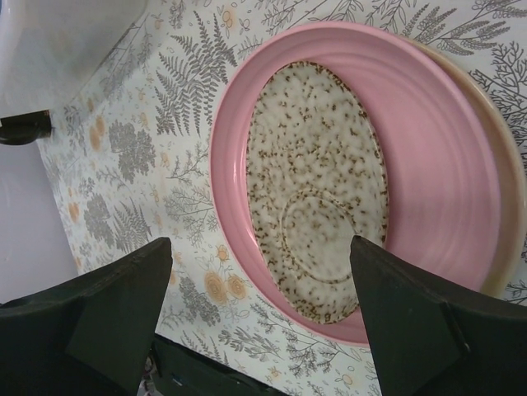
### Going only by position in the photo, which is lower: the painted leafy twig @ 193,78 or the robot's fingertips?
the robot's fingertips

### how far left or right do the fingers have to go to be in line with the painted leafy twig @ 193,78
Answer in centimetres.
6.7 centimetres left

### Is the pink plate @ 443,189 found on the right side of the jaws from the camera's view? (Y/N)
Y

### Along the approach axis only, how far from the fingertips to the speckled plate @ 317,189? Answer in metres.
approx. 0.065 metres

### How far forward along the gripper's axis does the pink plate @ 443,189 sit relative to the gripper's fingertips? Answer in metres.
approx. 0.020 metres

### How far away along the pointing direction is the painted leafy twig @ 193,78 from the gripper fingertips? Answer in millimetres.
approx. 206 millimetres

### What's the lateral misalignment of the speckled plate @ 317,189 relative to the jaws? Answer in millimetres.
37 millimetres right

